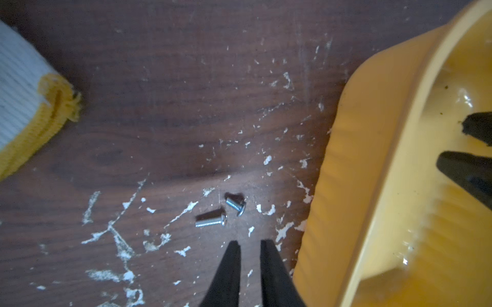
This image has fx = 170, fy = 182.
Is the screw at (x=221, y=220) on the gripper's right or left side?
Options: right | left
left

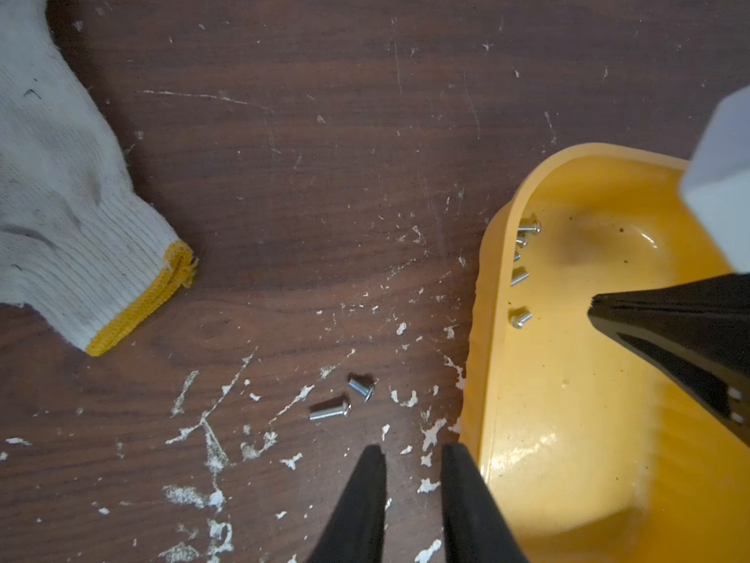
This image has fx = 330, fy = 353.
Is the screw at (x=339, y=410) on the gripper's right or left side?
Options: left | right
left

